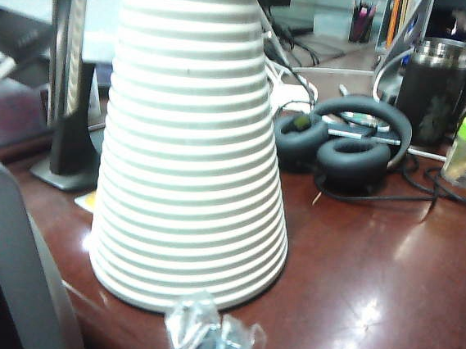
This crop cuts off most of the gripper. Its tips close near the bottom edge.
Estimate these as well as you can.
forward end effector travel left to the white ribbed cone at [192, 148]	153 mm
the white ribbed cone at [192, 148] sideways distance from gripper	Left 33 mm
